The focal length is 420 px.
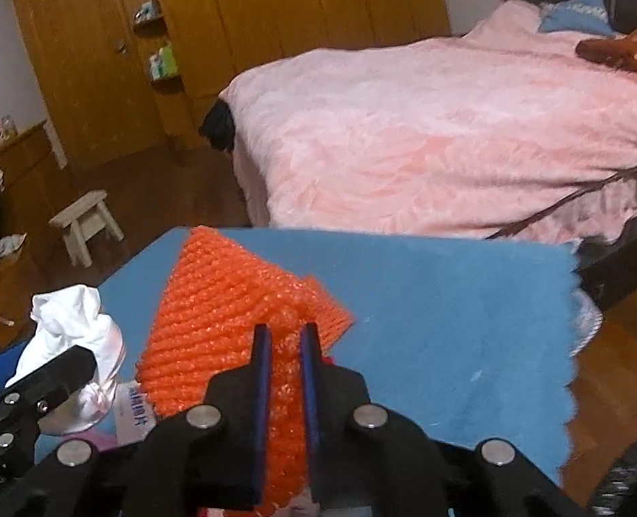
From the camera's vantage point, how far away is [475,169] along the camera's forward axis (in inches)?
26.15

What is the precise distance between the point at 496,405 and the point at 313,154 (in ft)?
1.765

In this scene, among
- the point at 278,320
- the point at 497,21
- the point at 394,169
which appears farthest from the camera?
the point at 497,21

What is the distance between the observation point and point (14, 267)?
1.317 meters

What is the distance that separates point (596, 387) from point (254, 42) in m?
2.972

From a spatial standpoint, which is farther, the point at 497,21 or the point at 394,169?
the point at 497,21

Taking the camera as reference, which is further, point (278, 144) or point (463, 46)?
point (463, 46)

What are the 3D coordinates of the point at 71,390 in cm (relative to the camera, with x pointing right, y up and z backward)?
(-10.6, -6.0, -15.1)

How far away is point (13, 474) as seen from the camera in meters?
0.089

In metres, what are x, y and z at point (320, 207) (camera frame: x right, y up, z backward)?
(0.003, 0.078, -0.634)

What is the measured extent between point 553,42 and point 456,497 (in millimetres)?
2037

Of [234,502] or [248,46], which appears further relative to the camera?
[248,46]

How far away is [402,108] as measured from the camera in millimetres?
848

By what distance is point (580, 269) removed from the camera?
73.4cm

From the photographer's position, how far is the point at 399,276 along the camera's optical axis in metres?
0.444

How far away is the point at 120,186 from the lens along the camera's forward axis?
271.5 cm

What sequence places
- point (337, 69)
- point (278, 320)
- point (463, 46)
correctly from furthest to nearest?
point (463, 46) → point (337, 69) → point (278, 320)

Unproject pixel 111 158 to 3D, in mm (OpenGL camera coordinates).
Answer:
(-1903, 909, -3400)

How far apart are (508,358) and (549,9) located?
88.23 inches

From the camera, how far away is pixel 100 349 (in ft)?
0.554

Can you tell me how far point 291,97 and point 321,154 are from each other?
51.5cm

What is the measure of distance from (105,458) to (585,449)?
0.899m

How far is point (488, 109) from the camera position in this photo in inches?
31.31
